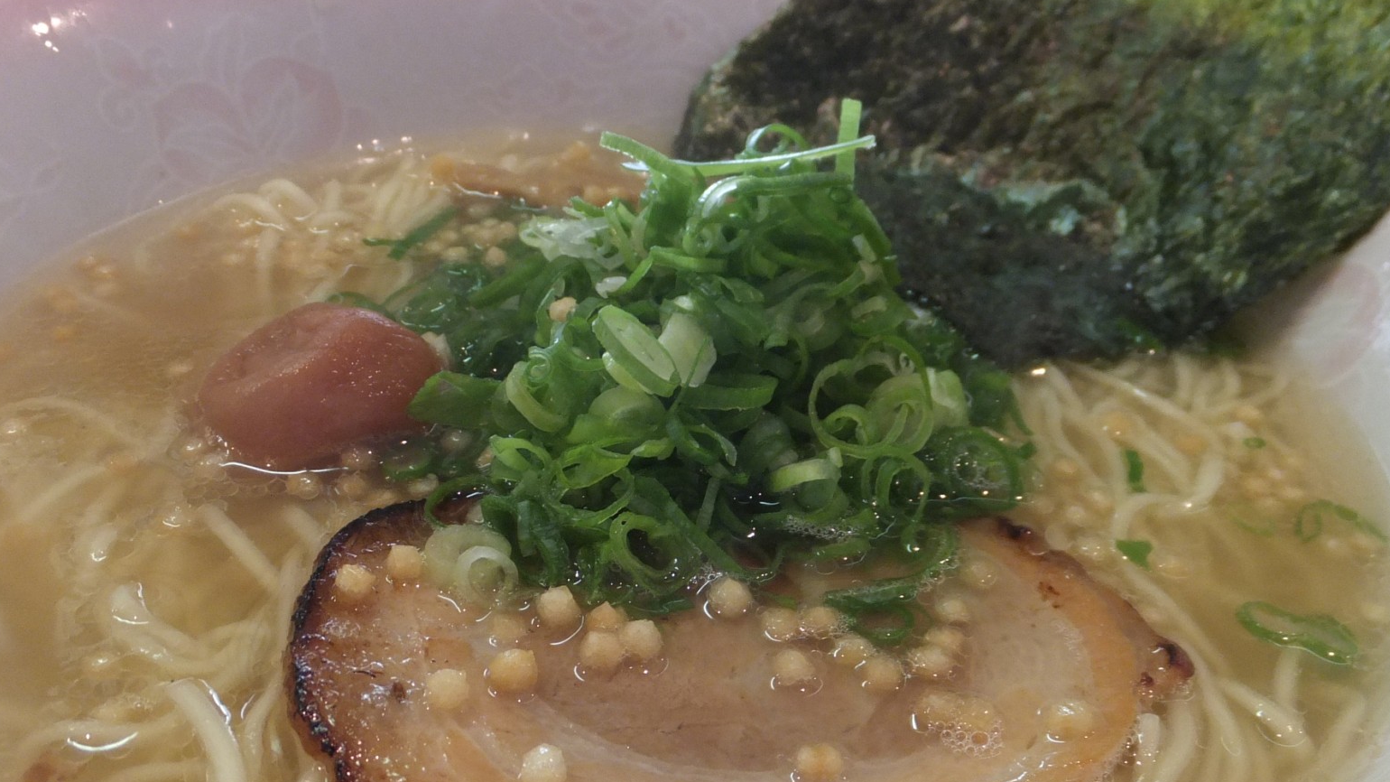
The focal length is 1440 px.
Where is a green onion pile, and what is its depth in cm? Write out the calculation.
Pixel: (708, 389)
Endpoints: (384, 302), (1028, 449)
Apparent size = sqrt((1028 - 384)^2 + (449 - 302)^2) = 661 px
Physical size: about 7.5 cm
Depth = focal length * physical size / apparent size = 1440 * 7.5 / 661 = 16.3 cm
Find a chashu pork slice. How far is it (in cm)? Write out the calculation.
Pixel: (721, 743)
Endpoints: (310, 736), (1118, 743)
Apparent size = sqrt((1118 - 310)^2 + (743 - 736)^2) = 808 px
Physical size: about 7.9 cm
Depth = focal length * physical size / apparent size = 1440 * 7.9 / 808 = 14.1 cm
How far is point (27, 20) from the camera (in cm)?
19.1
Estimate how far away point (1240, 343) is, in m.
0.205
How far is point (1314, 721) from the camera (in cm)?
15.4
